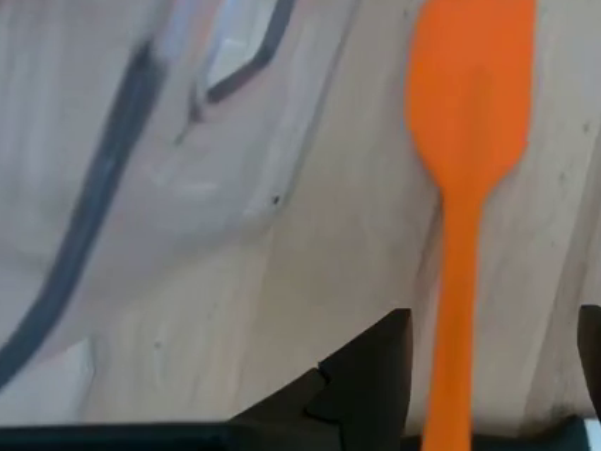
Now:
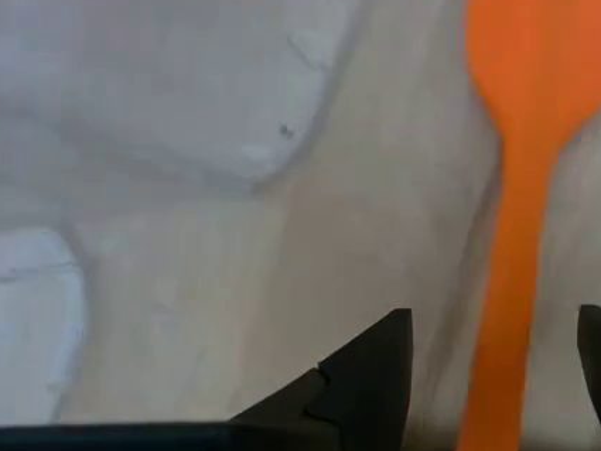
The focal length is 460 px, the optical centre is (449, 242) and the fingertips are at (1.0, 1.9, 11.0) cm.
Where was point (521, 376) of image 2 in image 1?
[468, 365]
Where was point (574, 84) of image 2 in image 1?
[492, 147]
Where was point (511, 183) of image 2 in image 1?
[451, 224]
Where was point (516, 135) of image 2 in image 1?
[453, 189]
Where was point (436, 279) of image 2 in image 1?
[395, 293]
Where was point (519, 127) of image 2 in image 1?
[455, 184]
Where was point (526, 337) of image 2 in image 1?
[470, 333]
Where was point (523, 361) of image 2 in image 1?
[469, 353]
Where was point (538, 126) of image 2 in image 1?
[467, 179]
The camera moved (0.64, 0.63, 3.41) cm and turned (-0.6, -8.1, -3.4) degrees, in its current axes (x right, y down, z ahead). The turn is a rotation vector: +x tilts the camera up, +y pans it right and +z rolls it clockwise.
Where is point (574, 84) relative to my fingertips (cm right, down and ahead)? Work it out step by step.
Same point in image 1: (492, 147)
Lens distortion: small
Without the rotation = (492, 147) rotated by (0.6, 8.1, 3.4) degrees = (565, 144)
Parallax in y = 144 - 84 = 60 px
Pixels from centre = 144 - 242 = -98 px
Depth = (focal length · move down - pixels from centre · move ahead) / parallax = (460 · 0.63 - (-98) · 3.41) / 60 = (289.8 - (-334.18)) / 60 = 623.98 / 60 = 10.4 cm
Right of the camera = (x - centre x) · depth / focal length = (574 - 449) · 10.4 / 460 = 2.8 cm
Down from the camera = (y - centre y) · depth / focal length = (84 - 242) · 10.4 / 460 = -3.6 cm
From the fingertips = (right, down, depth) - fingertips = (2.8, -3.6, 10.4) - (1.0, 1.9, 11.0) = (1.8, -5.5, -0.6) cm
Would closing now pinch that exact spot? no
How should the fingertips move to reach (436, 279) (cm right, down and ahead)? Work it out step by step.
Same point in image 1: (395, 293)
Lens distortion: small
Without the rotation = (395, 293) rotated by (0.6, 8.1, 3.4) degrees = (458, 286)
Parallax in x = 458 - 436 = 22 px
Pixels from centre = 458 - 449 = 9 px
Depth = (focal length · move right - pixels from centre · move ahead) / parallax = (460 · 0.64 - 9 · 3.41) / 22 = (294.4 - 30.69) / 22 = 263.71 / 22 = 12.0 cm
Right of the camera = (x - centre x) · depth / focal length = (436 - 449) · 12.0 / 460 = -0.3 cm
Down from the camera = (y - centre y) · depth / focal length = (279 - 242) · 12.0 / 460 = 1.0 cm
From the fingertips = (right, down, depth) - fingertips = (-0.3, 1.0, 12.0) - (1.0, 1.9, 11.0) = (-1.3, -0.9, 1.0) cm
Would closing now pinch that exact spot? maybe
